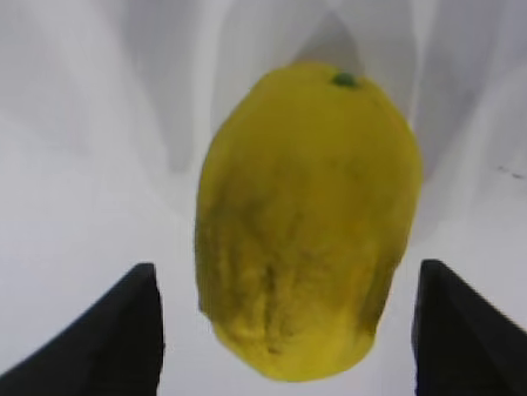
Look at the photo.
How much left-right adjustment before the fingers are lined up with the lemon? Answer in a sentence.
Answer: That's 0.3cm right.
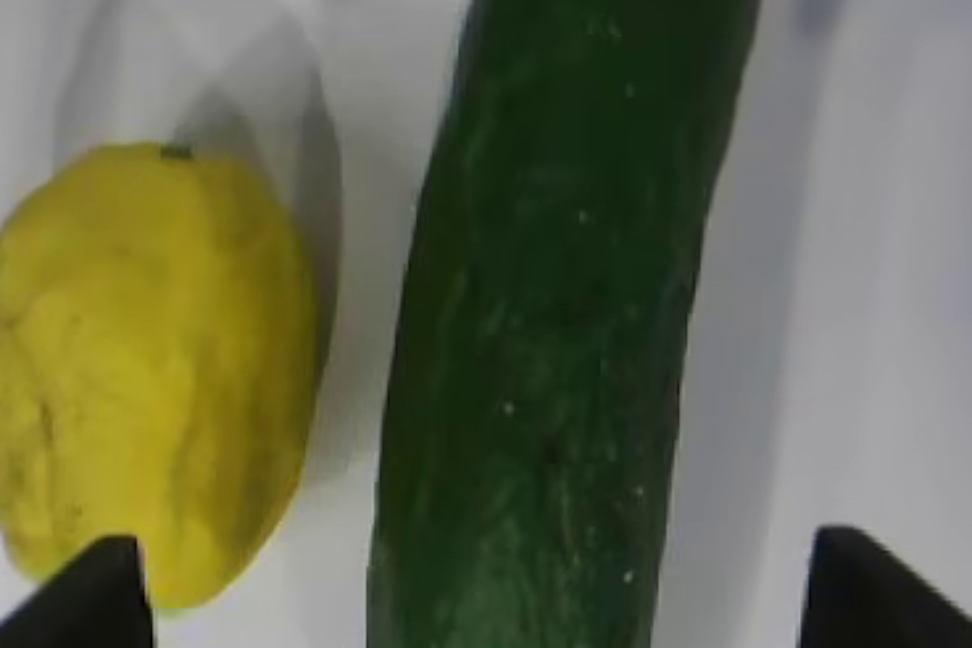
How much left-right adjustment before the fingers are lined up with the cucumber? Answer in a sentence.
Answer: That's 1.2cm right.
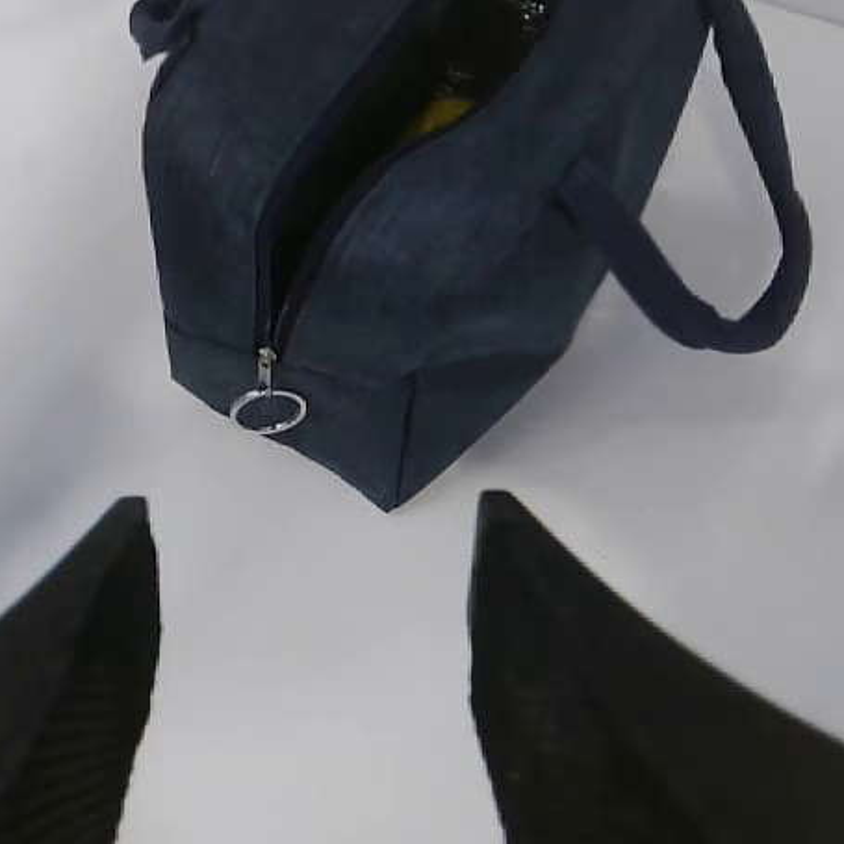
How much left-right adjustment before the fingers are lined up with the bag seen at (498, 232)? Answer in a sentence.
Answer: That's 5.9cm right.
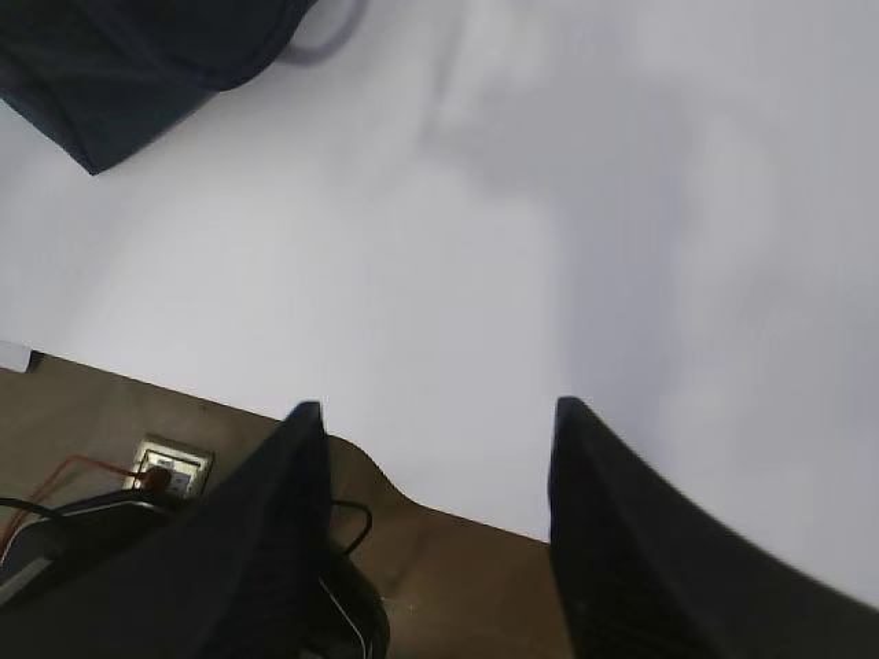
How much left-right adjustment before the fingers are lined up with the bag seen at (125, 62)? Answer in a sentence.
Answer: That's 17.6cm left.
